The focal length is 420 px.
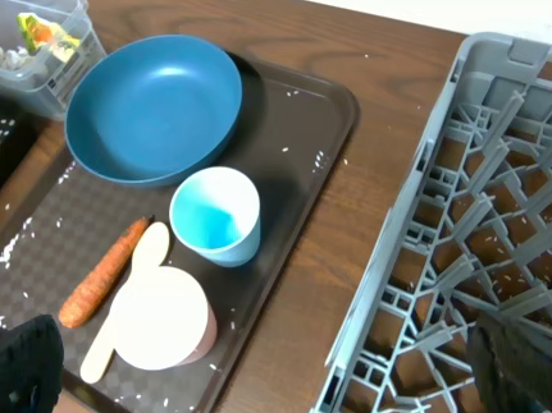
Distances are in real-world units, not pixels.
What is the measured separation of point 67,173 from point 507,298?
0.473 m

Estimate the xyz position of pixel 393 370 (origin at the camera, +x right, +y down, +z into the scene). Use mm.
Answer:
(98, 136, 352)

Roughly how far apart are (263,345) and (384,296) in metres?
0.118

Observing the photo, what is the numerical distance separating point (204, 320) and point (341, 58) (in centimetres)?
35.8

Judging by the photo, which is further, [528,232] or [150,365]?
[528,232]

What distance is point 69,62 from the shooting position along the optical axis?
47.0 centimetres

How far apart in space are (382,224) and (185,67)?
302 millimetres

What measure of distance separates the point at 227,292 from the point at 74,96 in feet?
0.933

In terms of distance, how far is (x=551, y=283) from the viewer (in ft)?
1.216

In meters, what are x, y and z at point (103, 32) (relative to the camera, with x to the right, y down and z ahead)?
(-0.247, -0.249, 0.575)

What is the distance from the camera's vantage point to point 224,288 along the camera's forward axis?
0.401 metres

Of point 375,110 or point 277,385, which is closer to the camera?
point 277,385

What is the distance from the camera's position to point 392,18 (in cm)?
52.7

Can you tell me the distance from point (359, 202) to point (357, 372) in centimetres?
16.2

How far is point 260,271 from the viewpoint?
40.5 cm

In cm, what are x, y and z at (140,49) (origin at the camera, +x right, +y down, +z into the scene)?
(-16.4, -19.0, 49.0)

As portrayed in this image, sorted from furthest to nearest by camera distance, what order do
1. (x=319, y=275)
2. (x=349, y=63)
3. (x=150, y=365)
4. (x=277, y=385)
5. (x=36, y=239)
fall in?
(x=349, y=63) > (x=36, y=239) > (x=319, y=275) > (x=277, y=385) > (x=150, y=365)

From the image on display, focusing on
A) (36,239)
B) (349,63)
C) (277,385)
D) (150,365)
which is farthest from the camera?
(349,63)

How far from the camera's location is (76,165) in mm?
479

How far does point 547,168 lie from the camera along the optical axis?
40.6 cm

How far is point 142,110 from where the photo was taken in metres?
0.501

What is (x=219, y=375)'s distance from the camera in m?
0.367
